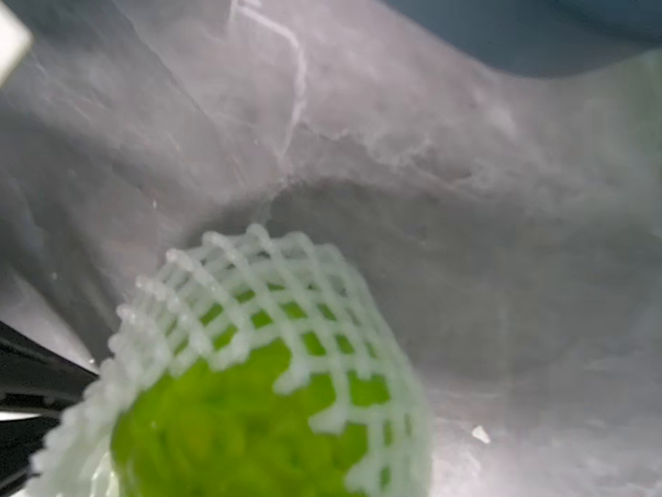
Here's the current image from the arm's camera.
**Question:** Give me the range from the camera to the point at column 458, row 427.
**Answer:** 163mm

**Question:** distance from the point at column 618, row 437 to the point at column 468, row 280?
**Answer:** 67mm

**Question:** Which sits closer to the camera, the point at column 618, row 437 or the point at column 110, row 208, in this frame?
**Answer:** the point at column 110, row 208

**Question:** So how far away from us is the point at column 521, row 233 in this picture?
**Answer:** 162mm

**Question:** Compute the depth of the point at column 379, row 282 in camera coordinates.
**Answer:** 157mm

